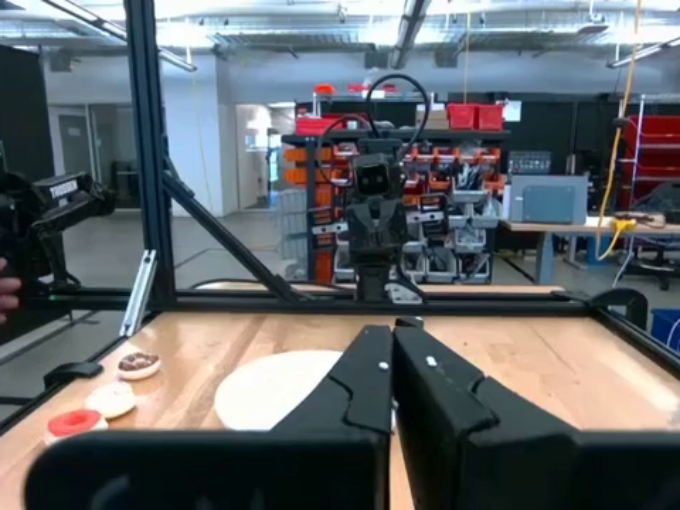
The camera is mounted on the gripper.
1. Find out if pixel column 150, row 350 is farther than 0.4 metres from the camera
Yes
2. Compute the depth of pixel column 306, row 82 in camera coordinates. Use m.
About 4.733 metres
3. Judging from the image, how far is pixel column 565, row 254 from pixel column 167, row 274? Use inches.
About 146.1 inches
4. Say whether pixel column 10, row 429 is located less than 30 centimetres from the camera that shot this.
No
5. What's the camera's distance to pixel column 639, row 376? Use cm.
About 53.2 centimetres
